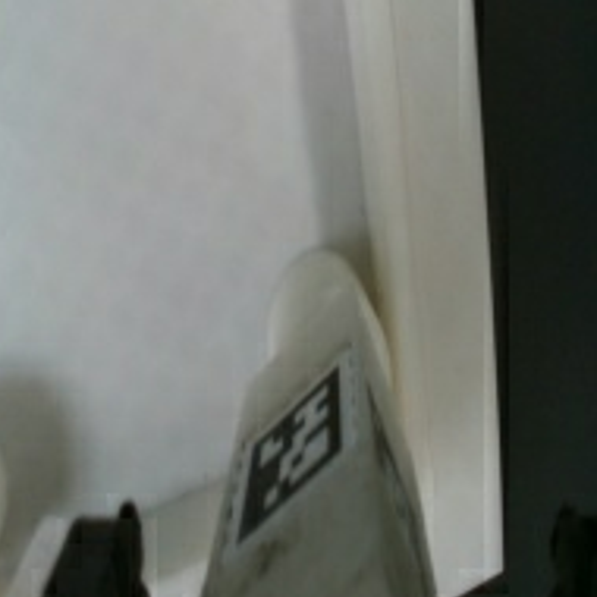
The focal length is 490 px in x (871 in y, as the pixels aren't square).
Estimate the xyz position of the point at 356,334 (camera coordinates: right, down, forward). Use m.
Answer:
(0.013, 0.004, 0.107)

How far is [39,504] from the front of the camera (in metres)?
0.155

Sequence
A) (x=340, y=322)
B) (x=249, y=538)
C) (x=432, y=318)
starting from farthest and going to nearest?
1. (x=432, y=318)
2. (x=340, y=322)
3. (x=249, y=538)

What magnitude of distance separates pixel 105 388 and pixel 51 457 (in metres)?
0.020

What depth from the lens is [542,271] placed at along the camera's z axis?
0.165 metres

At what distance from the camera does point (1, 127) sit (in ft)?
0.455

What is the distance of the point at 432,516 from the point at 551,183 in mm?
74

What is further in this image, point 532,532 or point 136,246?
point 532,532

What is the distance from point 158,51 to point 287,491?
0.087m

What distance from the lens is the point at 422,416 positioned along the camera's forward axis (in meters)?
0.138

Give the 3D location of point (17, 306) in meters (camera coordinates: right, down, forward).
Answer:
(-0.081, 0.001, 0.146)

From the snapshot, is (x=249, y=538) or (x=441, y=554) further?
(x=441, y=554)

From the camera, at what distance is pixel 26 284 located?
0.146 meters

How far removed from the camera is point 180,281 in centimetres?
15.0

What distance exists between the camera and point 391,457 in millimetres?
86

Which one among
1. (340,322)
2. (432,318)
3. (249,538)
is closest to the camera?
(249,538)

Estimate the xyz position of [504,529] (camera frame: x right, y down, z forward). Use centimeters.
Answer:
(7.4, 4.7, 17.9)

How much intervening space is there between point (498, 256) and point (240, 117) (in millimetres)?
88

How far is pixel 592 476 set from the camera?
0.179m

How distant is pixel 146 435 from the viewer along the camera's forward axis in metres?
0.156

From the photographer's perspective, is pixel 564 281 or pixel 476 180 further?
pixel 564 281

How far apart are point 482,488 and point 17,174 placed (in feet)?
0.464
